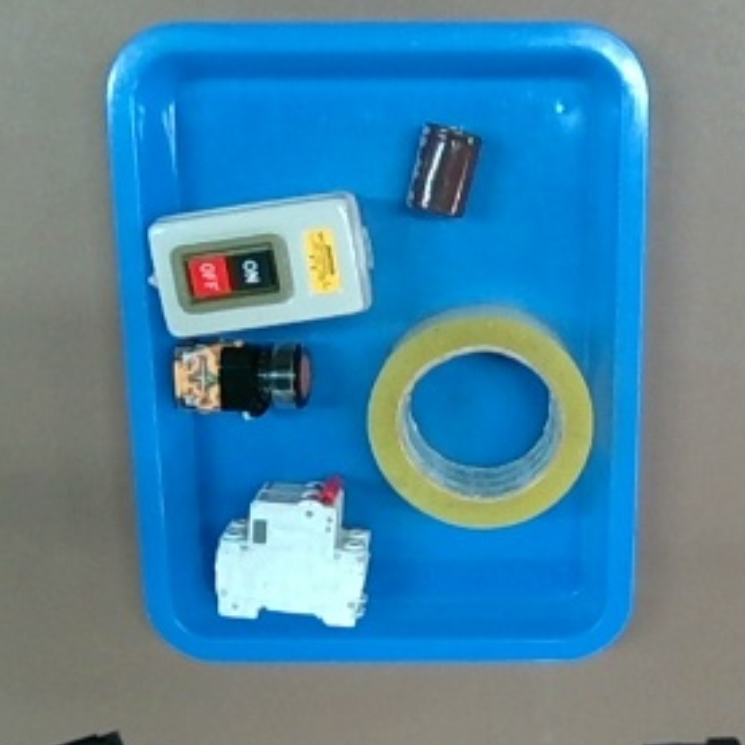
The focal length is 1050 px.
Along a one-metre shelf, which could you line up fewer of, end to end: the blue tray at x=232, y=114 or the tape?
Answer: the blue tray
Which one would be too big for the other's tight-fitting case, the blue tray at x=232, y=114 or the tape?
Answer: the blue tray
Between the tape and the image centre, which has the larger pixel x-coordinate, the object or the centre?
Answer: the object
